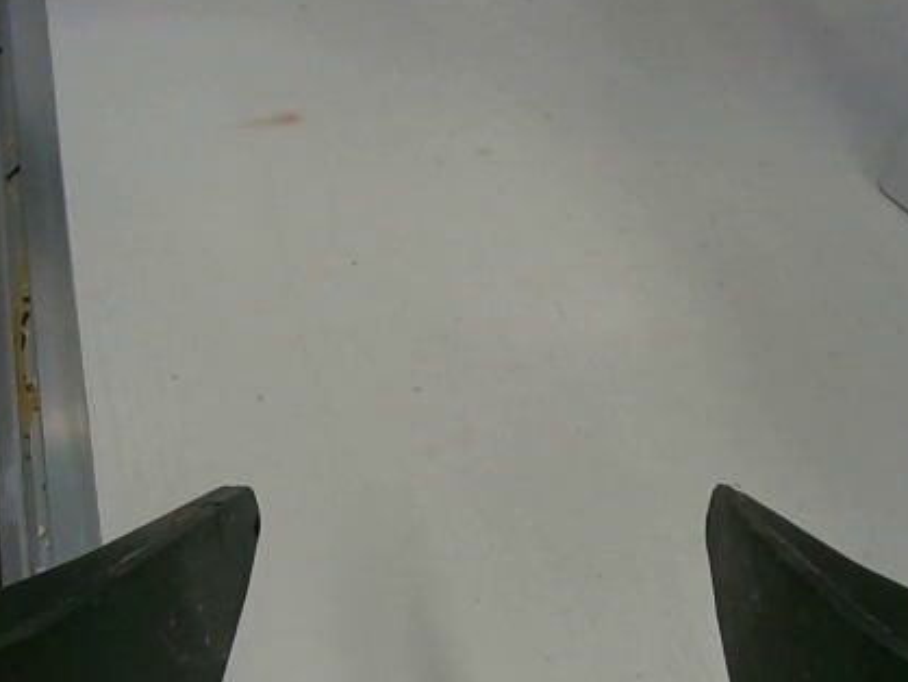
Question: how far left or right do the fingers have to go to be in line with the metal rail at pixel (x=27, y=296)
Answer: Left by 21.2 cm.

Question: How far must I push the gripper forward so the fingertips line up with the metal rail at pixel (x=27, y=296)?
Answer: 19.5 cm.

